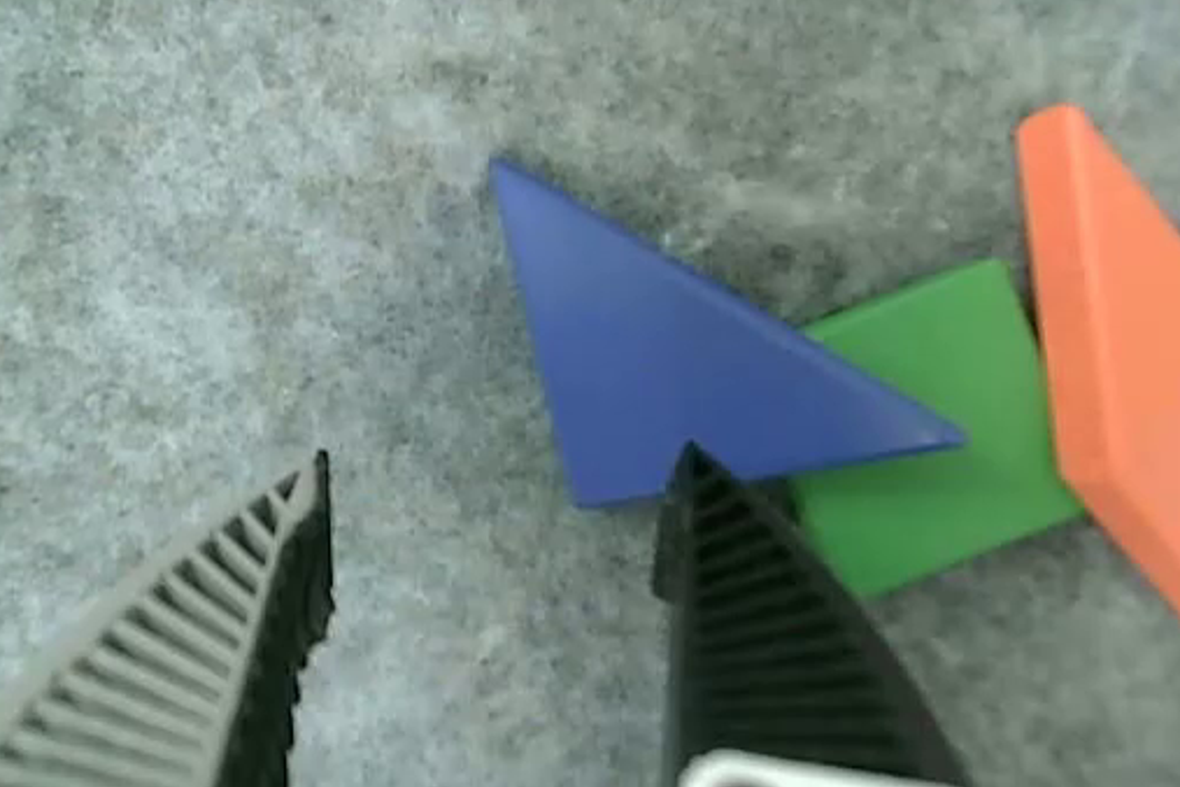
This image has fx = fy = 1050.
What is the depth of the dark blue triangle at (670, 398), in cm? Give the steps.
Physical span ~ 3.1 cm
Endpoints: (610, 502), (732, 293)
Apparent span = sqrt((732 - 610)**2 + (502 - 293)**2) = 242 px
Depth = focal length * physical span / apparent span = 1050 * 3.1 / 242 = 13.5 cm
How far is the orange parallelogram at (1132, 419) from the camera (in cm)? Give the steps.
Physical span ~ 5.9 cm
Endpoints: (1098, 131), (1152, 582)
Apparent span = sqrt((1152 - 1098)**2 + (582 - 131)**2) = 454 px
Depth = focal length * physical span / apparent span = 1050 * 5.9 / 454 = 13.6 cm
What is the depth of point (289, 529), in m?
0.110
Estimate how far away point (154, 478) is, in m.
0.151
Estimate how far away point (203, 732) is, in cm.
8.4
